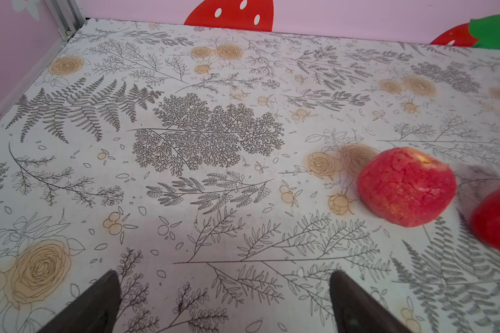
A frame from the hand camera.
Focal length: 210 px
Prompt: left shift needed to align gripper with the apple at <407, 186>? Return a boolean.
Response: false

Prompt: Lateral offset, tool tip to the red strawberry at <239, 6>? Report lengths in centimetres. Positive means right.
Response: +1.9

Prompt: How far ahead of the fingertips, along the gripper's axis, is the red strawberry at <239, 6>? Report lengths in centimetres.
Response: 32.5

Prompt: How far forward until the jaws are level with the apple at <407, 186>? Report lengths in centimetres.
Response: 6.6

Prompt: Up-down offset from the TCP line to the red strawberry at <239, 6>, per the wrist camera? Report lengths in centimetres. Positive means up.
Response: +13.1

